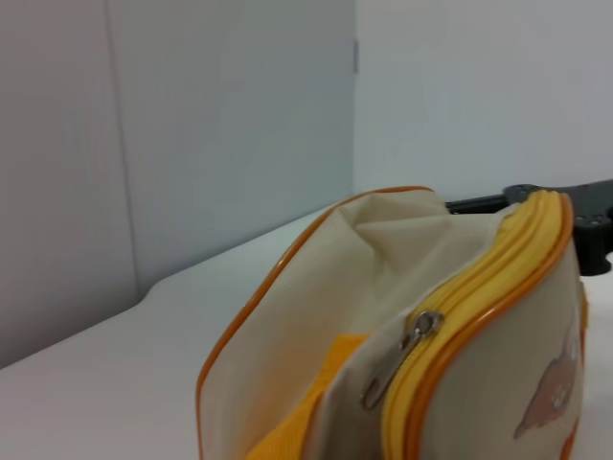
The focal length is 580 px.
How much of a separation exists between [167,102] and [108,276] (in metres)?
0.165

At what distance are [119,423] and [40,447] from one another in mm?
40

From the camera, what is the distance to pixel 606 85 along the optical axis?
2.183 ft

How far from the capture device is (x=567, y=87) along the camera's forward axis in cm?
68.5

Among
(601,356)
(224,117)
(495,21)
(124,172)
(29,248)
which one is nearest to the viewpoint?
(601,356)

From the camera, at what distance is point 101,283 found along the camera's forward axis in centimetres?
49.5

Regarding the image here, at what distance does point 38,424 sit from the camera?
0.328m

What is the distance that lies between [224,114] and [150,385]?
319 millimetres

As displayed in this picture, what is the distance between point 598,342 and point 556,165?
366 mm

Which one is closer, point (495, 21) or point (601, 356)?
point (601, 356)

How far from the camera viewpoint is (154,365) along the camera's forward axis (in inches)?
15.21

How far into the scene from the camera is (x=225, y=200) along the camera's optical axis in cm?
61.5

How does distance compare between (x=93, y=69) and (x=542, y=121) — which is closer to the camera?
(x=93, y=69)

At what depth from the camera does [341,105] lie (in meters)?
0.792

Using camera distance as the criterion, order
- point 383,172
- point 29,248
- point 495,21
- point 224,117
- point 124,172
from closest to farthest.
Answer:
point 29,248 < point 124,172 < point 224,117 < point 495,21 < point 383,172

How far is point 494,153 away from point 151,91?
43.8cm

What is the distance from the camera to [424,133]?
30.60 inches

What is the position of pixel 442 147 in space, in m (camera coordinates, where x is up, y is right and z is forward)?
(0.113, 0.186, 0.770)

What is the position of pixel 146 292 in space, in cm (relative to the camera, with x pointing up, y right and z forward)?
(-5.5, -14.2, 53.8)

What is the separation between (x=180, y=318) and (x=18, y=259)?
12.5cm

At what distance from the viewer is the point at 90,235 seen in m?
0.481

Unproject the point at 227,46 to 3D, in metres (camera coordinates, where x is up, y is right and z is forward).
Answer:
(0.187, -0.073, 0.588)

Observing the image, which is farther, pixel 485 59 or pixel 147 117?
pixel 485 59
